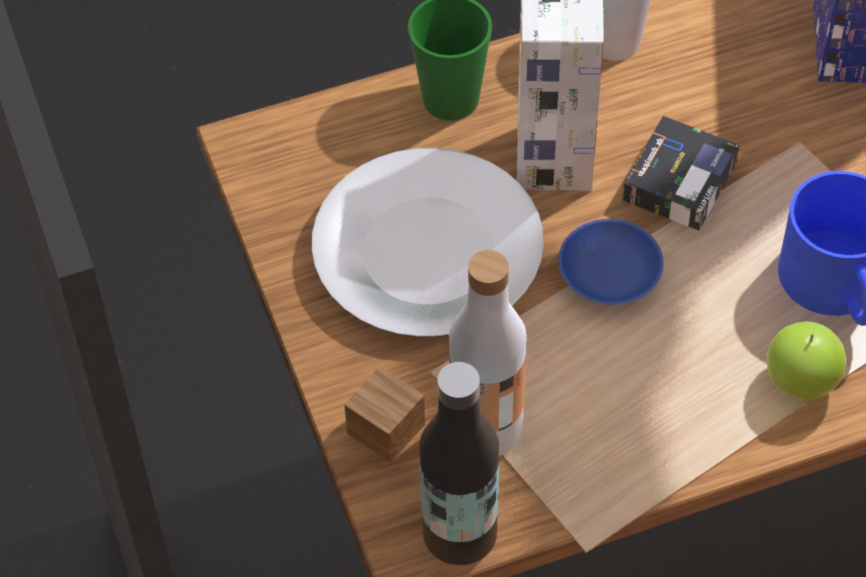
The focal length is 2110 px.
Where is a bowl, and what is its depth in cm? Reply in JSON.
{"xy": [611, 261], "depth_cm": 183.5}
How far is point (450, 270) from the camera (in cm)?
183.5
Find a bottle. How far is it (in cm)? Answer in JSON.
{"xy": [492, 345], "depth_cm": 160.4}
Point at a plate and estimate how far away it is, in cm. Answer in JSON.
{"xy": [421, 237], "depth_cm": 185.6}
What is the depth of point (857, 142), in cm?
191.4
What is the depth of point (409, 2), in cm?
287.9
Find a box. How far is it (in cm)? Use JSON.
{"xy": [680, 172], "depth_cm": 186.0}
